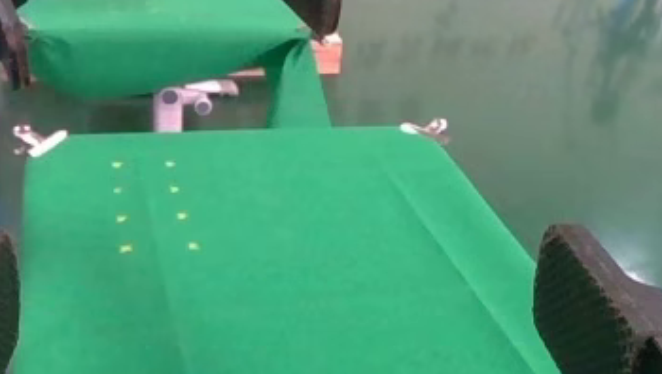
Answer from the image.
**Question:** How far is the cloth at 278,308 from where the picture was taken? A rough figure will do. Don't use digits.
**Answer:** Eighty-seven centimetres.

**Question:** Depth of the point at 405,17 from the viewer? A rough figure will do. Don't use digits.
**Answer:** Three hundred thirty-one centimetres.

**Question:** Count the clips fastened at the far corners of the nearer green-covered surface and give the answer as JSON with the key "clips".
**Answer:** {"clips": 2}

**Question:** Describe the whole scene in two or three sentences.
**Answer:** A flat surface covered in bright green cloth fills most of the view, with small yellow marks on its left side and metallic clips at its far corners. Behind it is more green cloth draped over something, along with a light-colored metal part. Dark textured gripper parts show at the edges, and the floor is a shiny grey-green.

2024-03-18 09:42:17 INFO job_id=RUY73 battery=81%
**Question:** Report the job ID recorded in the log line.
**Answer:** RUY73

